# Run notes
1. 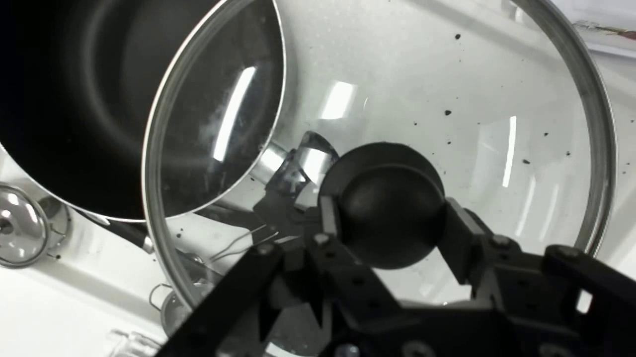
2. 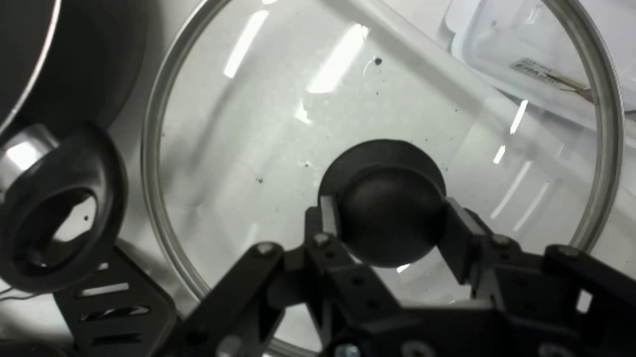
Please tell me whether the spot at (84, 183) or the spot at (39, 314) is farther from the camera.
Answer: The spot at (39, 314).
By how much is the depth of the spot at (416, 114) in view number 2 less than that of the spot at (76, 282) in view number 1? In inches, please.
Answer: 7.2 inches.
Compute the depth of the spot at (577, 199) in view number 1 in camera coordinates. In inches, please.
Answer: Roughly 14.7 inches.
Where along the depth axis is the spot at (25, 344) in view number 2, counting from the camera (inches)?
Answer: Roughly 10.3 inches.
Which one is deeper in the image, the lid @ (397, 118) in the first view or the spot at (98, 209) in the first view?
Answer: The lid @ (397, 118) in the first view.
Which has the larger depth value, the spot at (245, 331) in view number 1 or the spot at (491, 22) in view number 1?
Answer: The spot at (491, 22) in view number 1.
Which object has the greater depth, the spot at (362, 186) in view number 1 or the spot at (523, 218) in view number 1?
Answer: The spot at (523, 218) in view number 1.
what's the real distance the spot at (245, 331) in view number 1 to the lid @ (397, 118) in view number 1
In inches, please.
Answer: Roughly 12.3 inches.
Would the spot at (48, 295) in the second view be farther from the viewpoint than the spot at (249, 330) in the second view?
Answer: Yep.
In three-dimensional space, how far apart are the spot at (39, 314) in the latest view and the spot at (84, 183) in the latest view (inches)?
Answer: Roughly 7.8 inches.
